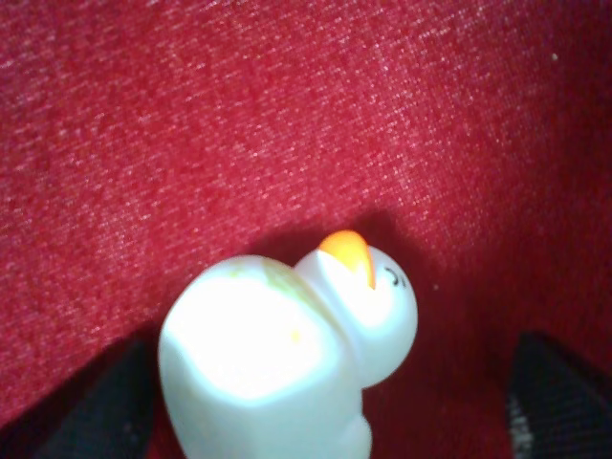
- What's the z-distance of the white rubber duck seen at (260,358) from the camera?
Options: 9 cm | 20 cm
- 9 cm
